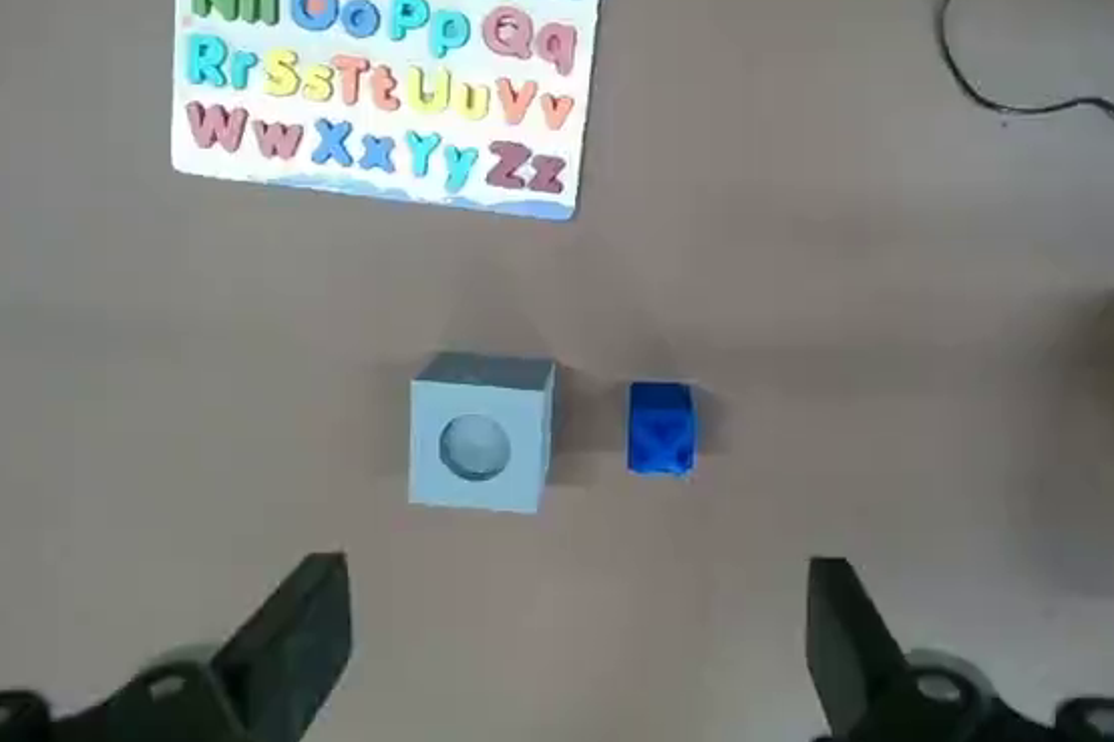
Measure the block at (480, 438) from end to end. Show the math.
Real span ≈ 10.9 cm
Opposite edges: (475, 508), (486, 357)
Apparent span = √((486 − 475)² + (508 − 357)²) = 151 px
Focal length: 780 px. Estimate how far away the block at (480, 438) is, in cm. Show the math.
Depth = focal length × real span / apparent span = 780 × 10.9 / 151 = 56.3 cm
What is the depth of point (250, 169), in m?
0.577
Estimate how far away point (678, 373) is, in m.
0.604
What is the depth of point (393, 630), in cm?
65.4
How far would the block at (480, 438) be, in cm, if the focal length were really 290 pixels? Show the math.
Depth = focal length × real span / apparent span = 290 × 10.9 / 151 = 20.9 cm
